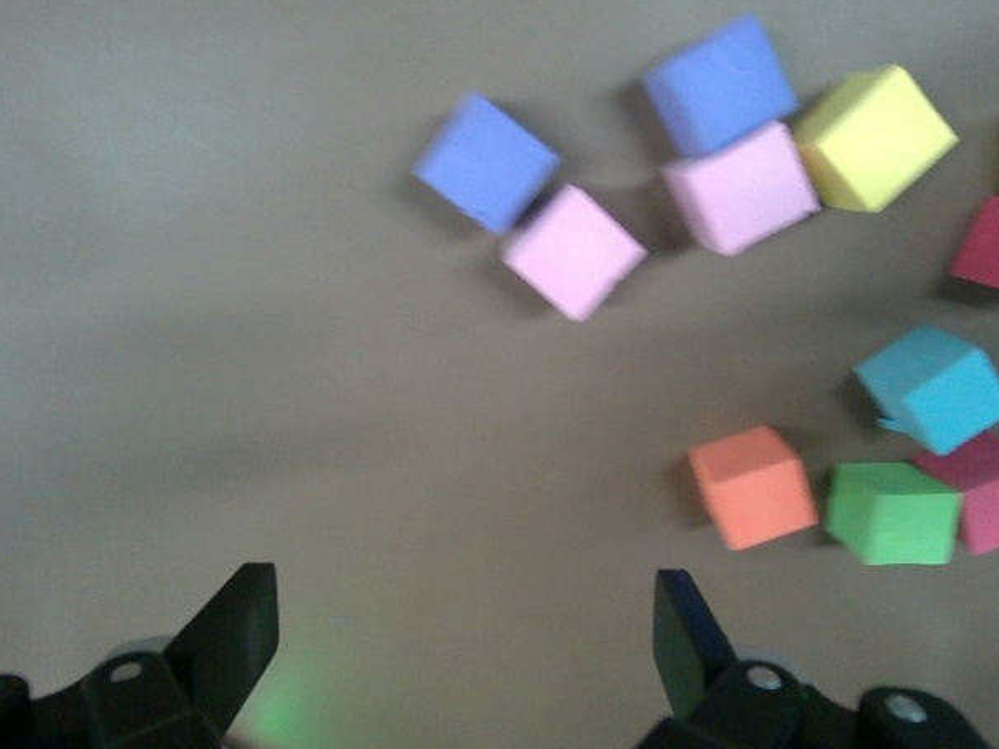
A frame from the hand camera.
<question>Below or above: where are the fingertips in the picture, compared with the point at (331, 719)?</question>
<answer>The fingertips appear above the point at (331, 719) in the picture.</answer>
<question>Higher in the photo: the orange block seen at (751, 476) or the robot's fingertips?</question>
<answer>The orange block seen at (751, 476) is higher in the photo.</answer>
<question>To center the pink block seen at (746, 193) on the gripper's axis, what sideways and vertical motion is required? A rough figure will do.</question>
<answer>Adjust 156 millimeters to the right and 143 millimeters up.</answer>
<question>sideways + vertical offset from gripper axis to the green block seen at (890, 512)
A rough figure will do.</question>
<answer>Aligning the claw with the green block seen at (890, 512) in gripper coordinates takes 288 millimeters to the right and 76 millimeters down.</answer>
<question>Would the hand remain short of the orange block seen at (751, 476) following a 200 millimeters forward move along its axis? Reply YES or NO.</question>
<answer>YES.</answer>
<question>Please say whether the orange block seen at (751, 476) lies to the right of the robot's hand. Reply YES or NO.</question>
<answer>YES.</answer>
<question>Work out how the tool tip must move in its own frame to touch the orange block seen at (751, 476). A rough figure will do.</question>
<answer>In the end effector's own frame, reaching the orange block seen at (751, 476) takes a move of 183 millimeters to the right, 46 millimeters down and 286 millimeters forward.</answer>
